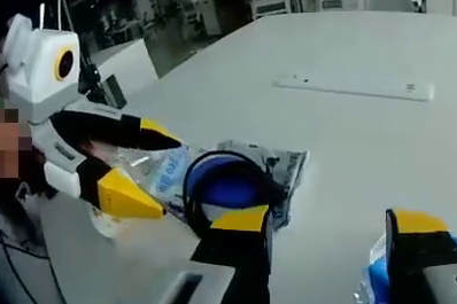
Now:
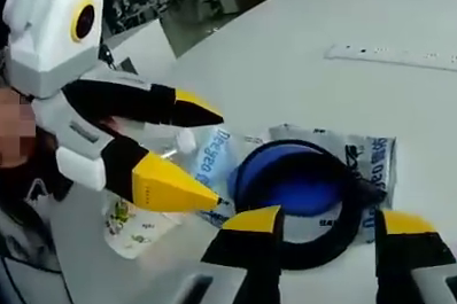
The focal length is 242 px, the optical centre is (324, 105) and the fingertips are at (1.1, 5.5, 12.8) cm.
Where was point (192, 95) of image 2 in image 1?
[155, 124]
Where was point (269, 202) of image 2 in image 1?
[208, 197]
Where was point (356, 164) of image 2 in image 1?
[273, 171]
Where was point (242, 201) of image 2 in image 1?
[189, 200]
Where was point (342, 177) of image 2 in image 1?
[261, 180]
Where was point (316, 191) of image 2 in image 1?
[241, 191]
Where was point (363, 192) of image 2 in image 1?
[276, 192]
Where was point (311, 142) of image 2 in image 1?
[242, 154]
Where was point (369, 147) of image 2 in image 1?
[286, 159]
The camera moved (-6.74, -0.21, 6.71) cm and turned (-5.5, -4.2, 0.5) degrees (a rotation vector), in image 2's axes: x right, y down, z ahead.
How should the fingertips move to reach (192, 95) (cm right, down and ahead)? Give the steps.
In image 1: (155, 124)
Lens distortion: too large to triangulate
Depth ≈ 18.3 cm
Right of the camera ≈ -11.2 cm
Down from the camera ≈ -0.8 cm
Offset = (right, down, depth) - fingertips = (-11.2, -0.8, 18.3) - (1.1, 5.5, 12.8) = (-12.3, -6.3, 5.5) cm
Between the fingers? no
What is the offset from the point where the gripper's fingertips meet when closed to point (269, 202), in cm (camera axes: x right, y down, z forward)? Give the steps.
In image 1: (208, 197)
Lens distortion: too large to triangulate
Depth ≈ 19.9 cm
Right of the camera ≈ -4.9 cm
Down from the camera ≈ 8.6 cm
Offset = (right, down, depth) - fingertips = (-4.9, 8.6, 19.9) - (1.1, 5.5, 12.8) = (-6.0, 3.1, 7.1) cm
Between the fingers? no
